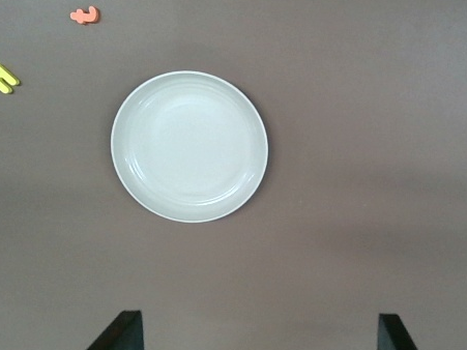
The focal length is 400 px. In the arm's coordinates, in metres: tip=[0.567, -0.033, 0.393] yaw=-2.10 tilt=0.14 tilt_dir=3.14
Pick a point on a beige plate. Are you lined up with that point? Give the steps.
Beige plate: at (190, 146)
Going straight down, the gripper lands at: (259, 156)
Gap right in the picture ~ -0.091 m
Gap up in the picture ~ 0.014 m
Picture right, in the arm's axes = (cos(yaw), sin(yaw)) = (cos(-2.10), sin(-2.10)) = (-0.505, -0.863)
Picture up, in the arm's axes = (-sin(yaw), cos(yaw)) = (0.863, -0.505)
Move = gap right * picture right + gap up * picture up = -0.091 * (-0.505, -0.863) + 0.014 * (0.863, -0.505) = (0.058, 0.071) m
Target = tip + move = (0.567, -0.033) + (0.058, 0.071) = (0.625, 0.038) m
Distance to move = sqrt(0.058**2 + 0.071**2) = 0.092 m
Lined up (within 0.02 m)? 0.092 >= 0.02, so no
